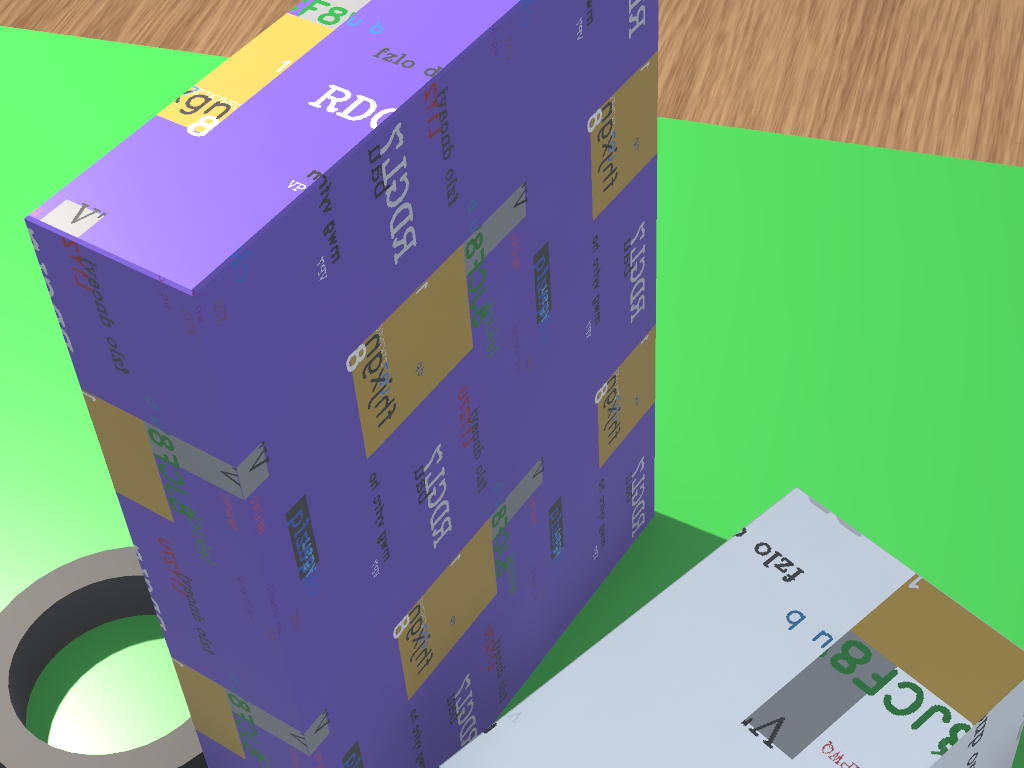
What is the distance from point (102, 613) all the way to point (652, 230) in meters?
0.254

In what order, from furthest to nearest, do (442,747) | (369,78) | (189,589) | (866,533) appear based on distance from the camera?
(866,533) → (442,747) → (189,589) → (369,78)

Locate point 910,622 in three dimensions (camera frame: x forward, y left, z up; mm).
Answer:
(545, -127, -76)

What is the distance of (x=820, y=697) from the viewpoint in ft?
1.729

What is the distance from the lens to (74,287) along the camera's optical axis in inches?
15.35

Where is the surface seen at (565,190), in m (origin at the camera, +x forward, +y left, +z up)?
(0.492, -0.015, 0.056)

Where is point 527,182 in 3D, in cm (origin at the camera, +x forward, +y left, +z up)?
(47.1, -0.4, 5.6)

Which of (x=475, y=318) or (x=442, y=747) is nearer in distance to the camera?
(x=475, y=318)

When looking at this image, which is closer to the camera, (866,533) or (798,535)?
(798,535)

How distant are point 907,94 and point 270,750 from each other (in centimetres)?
161.6

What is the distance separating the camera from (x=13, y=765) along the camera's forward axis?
57.2 cm

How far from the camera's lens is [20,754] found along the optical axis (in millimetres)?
575

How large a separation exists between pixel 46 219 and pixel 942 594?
0.315 metres

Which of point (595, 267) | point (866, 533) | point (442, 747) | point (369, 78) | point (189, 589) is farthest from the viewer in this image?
point (866, 533)

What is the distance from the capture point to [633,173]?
1.731 ft

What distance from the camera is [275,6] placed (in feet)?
7.109

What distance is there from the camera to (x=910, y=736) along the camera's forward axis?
51.6cm

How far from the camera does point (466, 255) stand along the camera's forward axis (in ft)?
1.498

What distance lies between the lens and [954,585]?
0.633 metres

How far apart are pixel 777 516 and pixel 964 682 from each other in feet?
0.280

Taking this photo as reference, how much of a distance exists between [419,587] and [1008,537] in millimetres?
256

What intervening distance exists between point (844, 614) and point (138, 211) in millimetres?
277
